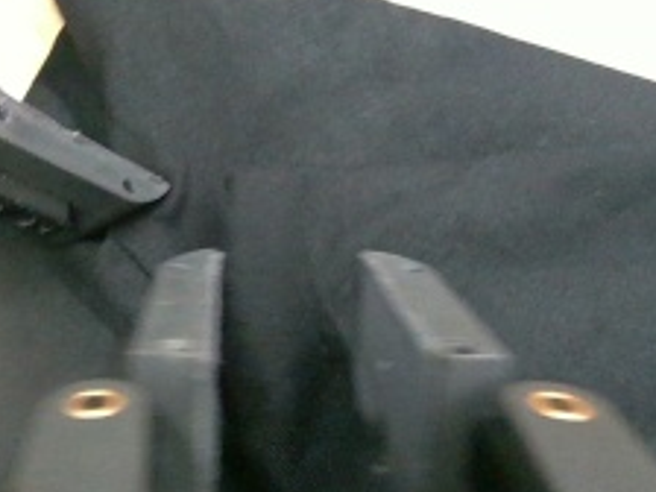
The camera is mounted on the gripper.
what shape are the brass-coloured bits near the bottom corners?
round rings
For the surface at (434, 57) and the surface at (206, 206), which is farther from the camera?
the surface at (434, 57)
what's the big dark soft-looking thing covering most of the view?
It's a piece of black or dark grey fabric.
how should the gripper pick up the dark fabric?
pinch a raised fold gently
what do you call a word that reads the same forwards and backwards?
It's called a palindrome.
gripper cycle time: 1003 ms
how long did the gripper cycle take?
The gripper cycle took 1003 ms.
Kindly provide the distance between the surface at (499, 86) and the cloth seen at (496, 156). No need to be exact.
approx. 21 mm
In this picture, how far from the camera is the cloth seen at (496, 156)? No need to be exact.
approx. 135 mm
